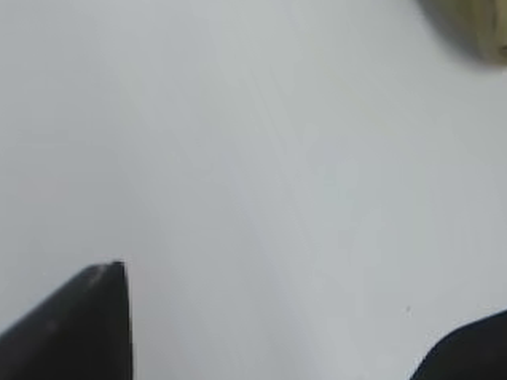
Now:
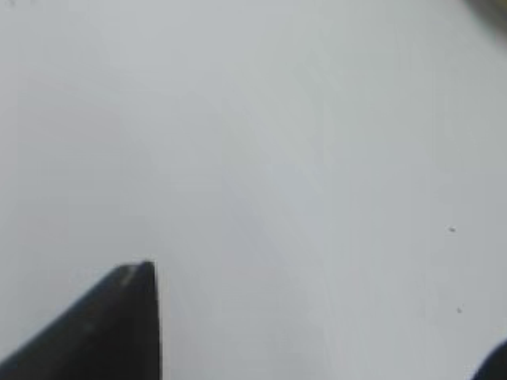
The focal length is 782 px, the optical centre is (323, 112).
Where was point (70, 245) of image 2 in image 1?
[60, 249]
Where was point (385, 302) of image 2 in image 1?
[343, 304]
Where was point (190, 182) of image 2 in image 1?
[169, 192]
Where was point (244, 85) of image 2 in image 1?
[219, 98]
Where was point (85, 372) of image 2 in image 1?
on the gripper
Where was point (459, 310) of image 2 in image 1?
[408, 312]
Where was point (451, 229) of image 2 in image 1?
[404, 238]
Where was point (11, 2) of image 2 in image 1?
out of view
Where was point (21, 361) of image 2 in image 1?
on the gripper
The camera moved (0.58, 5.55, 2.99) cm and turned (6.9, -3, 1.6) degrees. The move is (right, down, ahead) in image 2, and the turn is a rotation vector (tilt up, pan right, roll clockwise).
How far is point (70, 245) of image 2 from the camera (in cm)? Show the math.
In image 1: (60, 249)
Lens distortion: small
With the camera's turn undone = (60, 249) rotated by (-6.9, 3, -1.6) degrees = (103, 352)
Disparity in y = 352 - 245 = 107 px
Pixels from centre = 352 - 112 = 240 px
Depth = (focal length * move down - pixels from centre * move ahead) / disparity = (782 * 5.55 - 240 * 2.99) / 107 = (4340.1 - 717.6) / 107 = 3622.5 / 107 = 33.9 cm
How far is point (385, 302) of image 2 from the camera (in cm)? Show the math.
In image 1: (343, 304)
Lens distortion: small
With the camera's turn undone = (343, 304) rotated by (-6.9, 3, -1.6) degrees = (393, 407)
Disparity in y = 407 - 302 = 105 px
Pixels from centre = 407 - 112 = 295 px
Depth = (focal length * move down - pixels from centre * move ahead) / disparity = (782 * 5.55 - 295 * 2.99) / 105 = (4340.1 - 882.05) / 105 = 3458.05 / 105 = 32.9 cm
